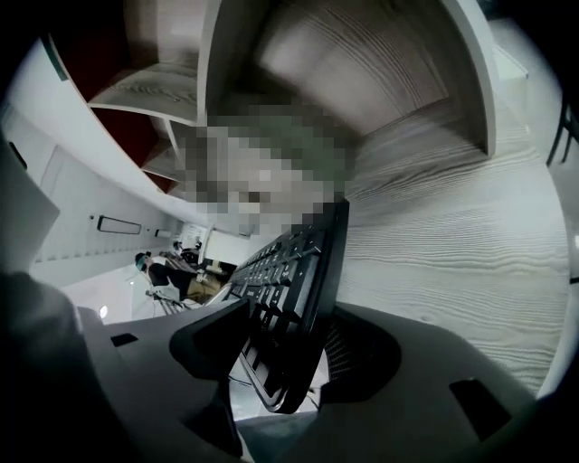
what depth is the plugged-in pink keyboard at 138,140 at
I don't see any plugged-in pink keyboard in this image.
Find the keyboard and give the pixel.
293,289
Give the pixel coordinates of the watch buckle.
The camera can't see the watch buckle from here.
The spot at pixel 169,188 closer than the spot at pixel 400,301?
nope
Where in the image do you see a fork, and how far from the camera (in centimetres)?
I can't spot any fork.
